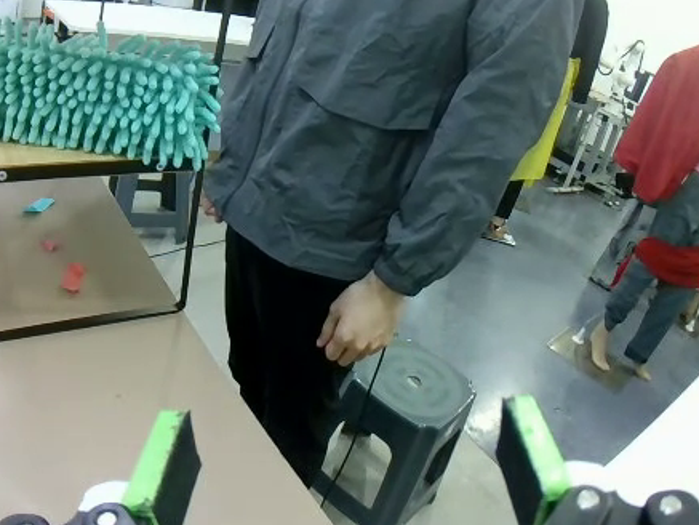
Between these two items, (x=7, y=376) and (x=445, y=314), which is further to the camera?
(x=445, y=314)

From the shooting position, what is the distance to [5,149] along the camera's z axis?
38.9cm

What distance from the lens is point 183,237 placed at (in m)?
2.33

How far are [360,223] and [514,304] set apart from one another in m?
2.09

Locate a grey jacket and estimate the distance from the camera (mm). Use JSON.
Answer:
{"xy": [403, 63], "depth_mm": 580}

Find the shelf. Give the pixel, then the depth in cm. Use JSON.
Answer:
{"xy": [5, 159], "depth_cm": 37.7}

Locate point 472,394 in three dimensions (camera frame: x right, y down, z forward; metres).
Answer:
(0.287, 0.306, 1.297)

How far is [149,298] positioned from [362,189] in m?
0.27

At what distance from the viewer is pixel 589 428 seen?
6.371 ft

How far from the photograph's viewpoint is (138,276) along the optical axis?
1.904ft

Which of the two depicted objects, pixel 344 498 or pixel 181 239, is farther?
pixel 181 239

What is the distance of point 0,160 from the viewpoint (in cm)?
37.1

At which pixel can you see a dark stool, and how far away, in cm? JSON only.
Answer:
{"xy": [403, 405], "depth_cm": 119.6}

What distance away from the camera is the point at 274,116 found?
0.68 m

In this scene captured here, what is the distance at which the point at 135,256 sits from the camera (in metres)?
0.61

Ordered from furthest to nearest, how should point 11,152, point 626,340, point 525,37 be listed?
point 626,340
point 525,37
point 11,152

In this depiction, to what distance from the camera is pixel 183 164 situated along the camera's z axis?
0.46 m

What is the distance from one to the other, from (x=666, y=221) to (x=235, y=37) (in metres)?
1.80

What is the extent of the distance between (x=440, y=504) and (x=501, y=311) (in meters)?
1.19

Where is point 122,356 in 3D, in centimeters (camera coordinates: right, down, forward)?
(-19.7, 8.2, 47.1)
